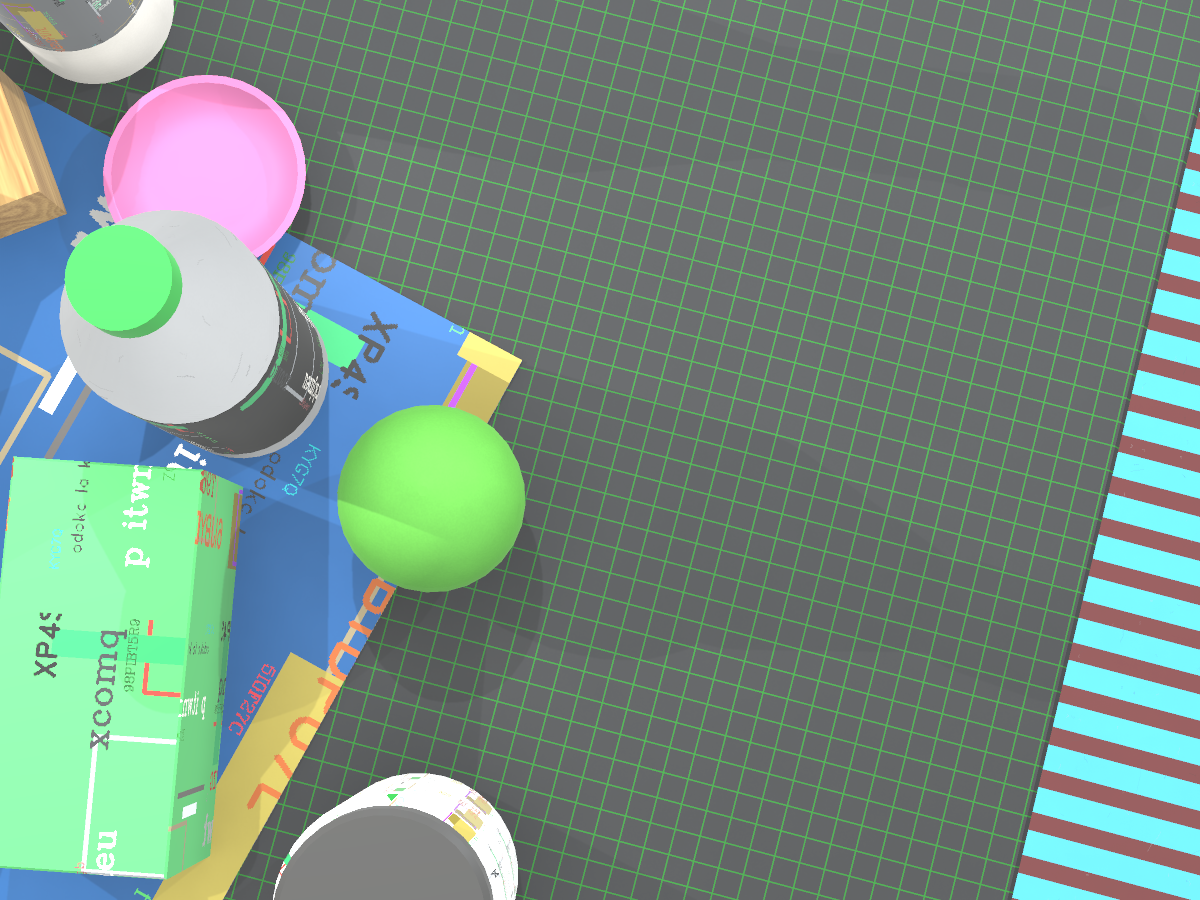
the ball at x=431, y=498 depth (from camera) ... 63.8 cm
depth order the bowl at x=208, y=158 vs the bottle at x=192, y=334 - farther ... The bowl
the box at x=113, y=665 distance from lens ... 62.7 cm
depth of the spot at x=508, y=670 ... 70.0 cm
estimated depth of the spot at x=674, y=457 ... 70.8 cm
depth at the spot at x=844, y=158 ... 72.0 cm
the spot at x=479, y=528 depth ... 64.5 cm
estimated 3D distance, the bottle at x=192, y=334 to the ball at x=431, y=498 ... 11.6 cm
